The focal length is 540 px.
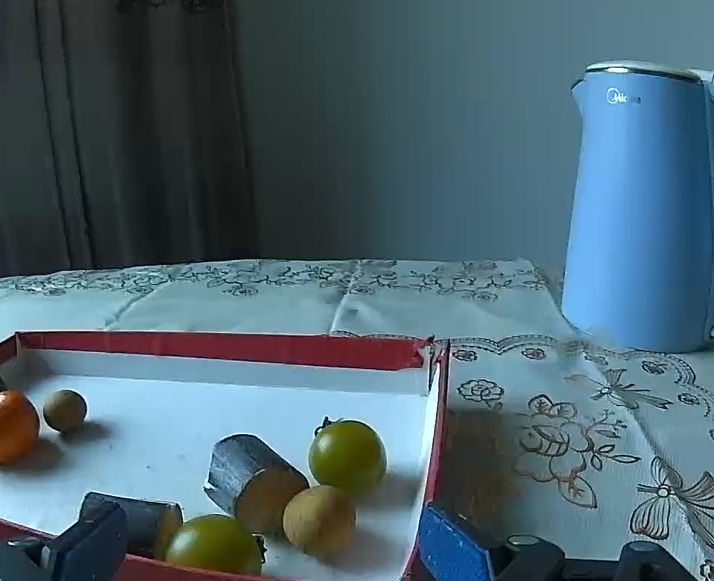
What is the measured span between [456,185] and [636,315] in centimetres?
81.3

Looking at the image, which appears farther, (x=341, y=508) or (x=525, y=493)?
(x=525, y=493)

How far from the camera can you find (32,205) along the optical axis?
88.5cm

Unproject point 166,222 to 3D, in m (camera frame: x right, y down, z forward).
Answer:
(-0.447, -0.171, 1.259)

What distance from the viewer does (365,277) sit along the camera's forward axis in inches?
23.42

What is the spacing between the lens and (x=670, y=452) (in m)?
0.270

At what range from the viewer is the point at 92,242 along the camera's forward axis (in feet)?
3.327

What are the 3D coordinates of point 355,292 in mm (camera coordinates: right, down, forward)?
(-1, 2, 540)

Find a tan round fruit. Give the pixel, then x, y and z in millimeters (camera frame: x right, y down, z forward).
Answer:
[319,523], at (-13, 89, 199)

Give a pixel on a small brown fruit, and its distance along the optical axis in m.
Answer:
(64, 410), 0.285 m

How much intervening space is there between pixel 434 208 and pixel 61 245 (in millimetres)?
783

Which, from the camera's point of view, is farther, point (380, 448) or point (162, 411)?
point (162, 411)

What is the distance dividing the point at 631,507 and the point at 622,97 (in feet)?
1.038

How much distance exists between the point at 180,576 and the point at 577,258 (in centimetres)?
42.1

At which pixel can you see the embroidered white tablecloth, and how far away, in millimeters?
(647, 461), 261 millimeters

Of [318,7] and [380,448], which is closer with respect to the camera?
[380,448]

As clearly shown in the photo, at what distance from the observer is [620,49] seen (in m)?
0.971

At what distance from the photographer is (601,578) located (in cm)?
8.1

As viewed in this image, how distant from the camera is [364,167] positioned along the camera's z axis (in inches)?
49.64

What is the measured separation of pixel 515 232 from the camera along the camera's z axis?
116.6 cm

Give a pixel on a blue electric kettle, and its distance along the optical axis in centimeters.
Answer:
[654,211], 39.6 centimeters
